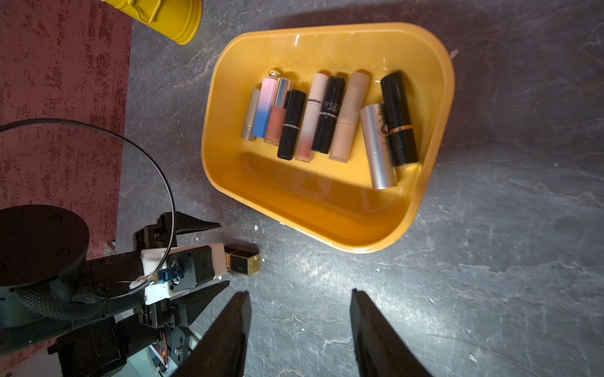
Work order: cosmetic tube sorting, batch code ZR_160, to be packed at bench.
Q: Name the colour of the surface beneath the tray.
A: dark grey
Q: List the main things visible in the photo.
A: tray, cosmetic tubes, robot arm, gripper fingers, cable
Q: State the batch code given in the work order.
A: ZR_160
Q: Compute the depth of point (373, 325) in camera coordinates. Use inches.
A: The camera sees point (373, 325) at a depth of 2.9 inches.
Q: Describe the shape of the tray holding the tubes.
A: It is a shallow rectangle with rounded corners and sloping sides.
Q: Next, the distance between the orange storage box at (326, 208) and point (373, 325). Use inches.
A: Measured in 3D, the distance from the orange storage box at (326, 208) to point (373, 325) is 6.8 inches.
